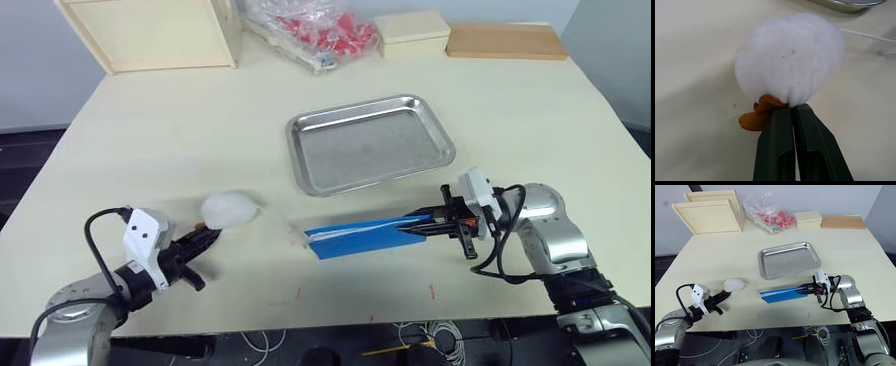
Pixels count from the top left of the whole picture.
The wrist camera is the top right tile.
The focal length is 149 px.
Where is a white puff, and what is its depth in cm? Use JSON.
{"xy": [788, 60], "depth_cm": 8.1}
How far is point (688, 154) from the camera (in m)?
0.097
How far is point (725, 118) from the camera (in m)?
0.109
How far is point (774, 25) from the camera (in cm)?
9.2
